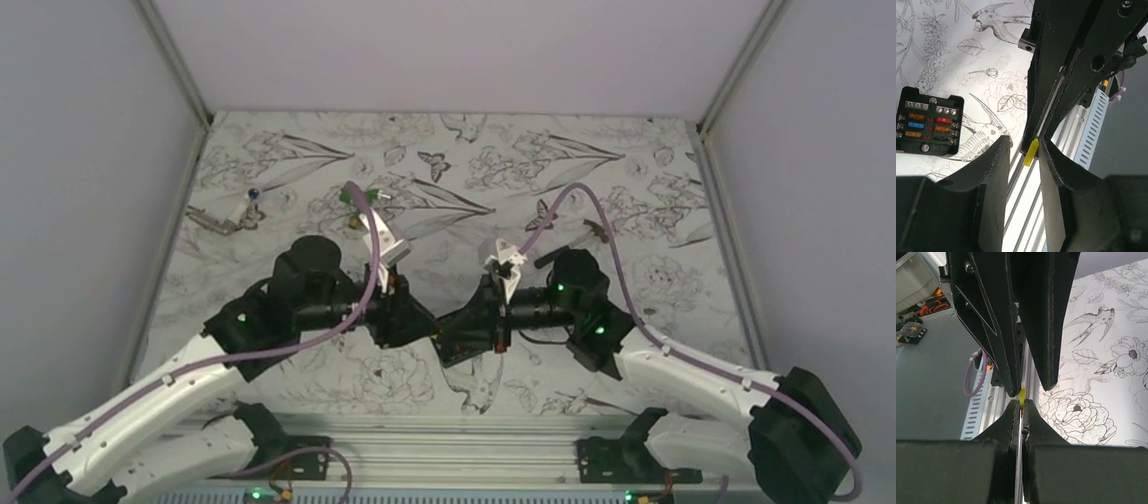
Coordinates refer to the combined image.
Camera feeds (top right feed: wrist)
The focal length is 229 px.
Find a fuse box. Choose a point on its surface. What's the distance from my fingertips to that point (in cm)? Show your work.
Where the fingertips would meet: pixel (1016, 140), depth ≈ 15.0 cm
Fuse box: pixel (927, 122), depth ≈ 31.8 cm
Forward = object depth - fingertip depth = 31.8 - 15.0 = 16.8 cm
Right of the fingertips ≈ -13.2 cm
Down from the fingertips ≈ -0.4 cm
Distance = √(forward² + right² + down²) = √(16.8² + (-13.2)² + (-0.4)²) = 21.4 cm
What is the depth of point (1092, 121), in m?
0.494
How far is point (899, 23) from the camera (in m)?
0.364
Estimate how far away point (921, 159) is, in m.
0.326
